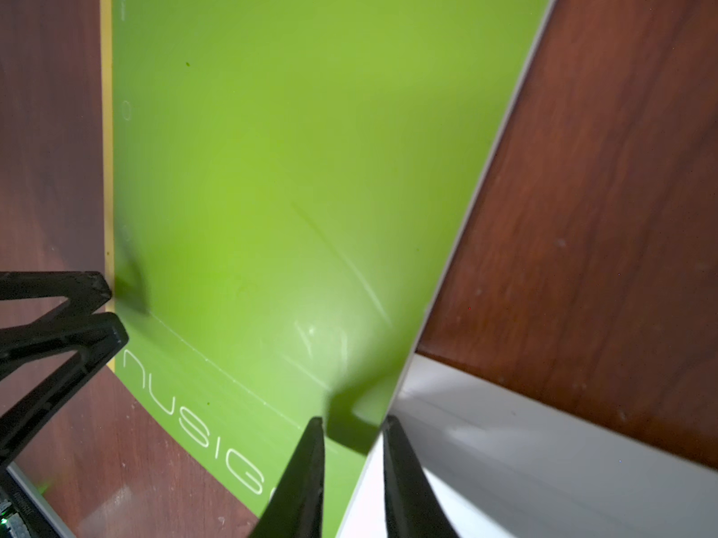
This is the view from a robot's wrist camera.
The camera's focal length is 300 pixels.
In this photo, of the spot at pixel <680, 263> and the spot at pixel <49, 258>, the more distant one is the spot at pixel <49, 258>.
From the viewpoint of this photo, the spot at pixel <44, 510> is 29.0 cm away.
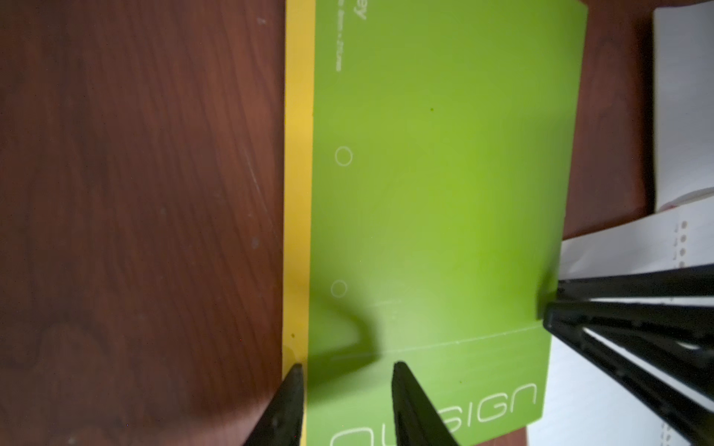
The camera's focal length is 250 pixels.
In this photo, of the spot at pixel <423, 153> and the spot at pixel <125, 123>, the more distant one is the spot at pixel <423, 153>.
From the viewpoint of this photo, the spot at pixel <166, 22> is 7.9 cm away.
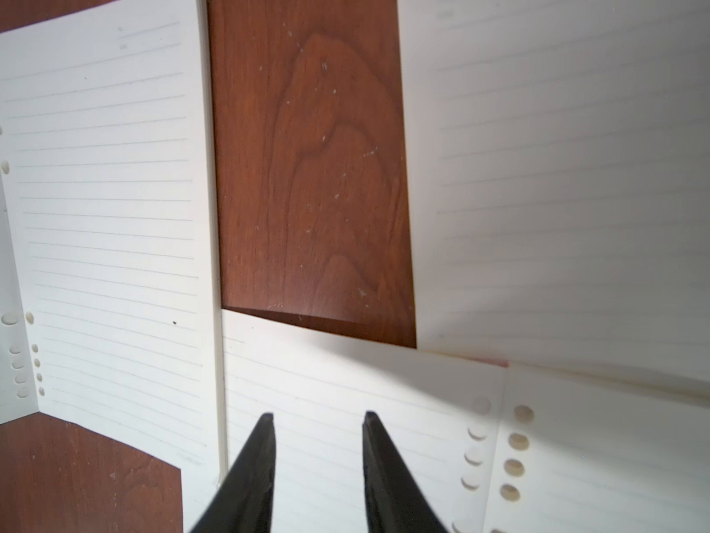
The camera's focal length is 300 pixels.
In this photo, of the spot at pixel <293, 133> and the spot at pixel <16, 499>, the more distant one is the spot at pixel <16, 499>.
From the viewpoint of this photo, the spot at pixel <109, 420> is 17.0 cm away.
